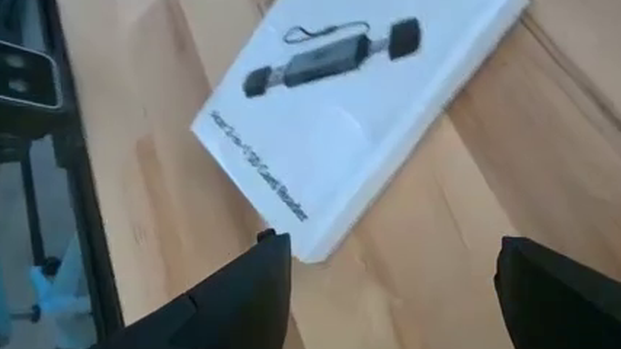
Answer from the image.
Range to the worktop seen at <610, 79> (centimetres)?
13.1 centimetres
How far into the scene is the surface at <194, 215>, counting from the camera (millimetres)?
222 millimetres
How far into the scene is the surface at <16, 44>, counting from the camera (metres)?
0.312 metres
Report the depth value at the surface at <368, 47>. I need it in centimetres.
16.3 centimetres
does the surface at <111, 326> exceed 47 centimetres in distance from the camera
no
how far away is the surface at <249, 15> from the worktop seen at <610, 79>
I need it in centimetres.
15.6 centimetres
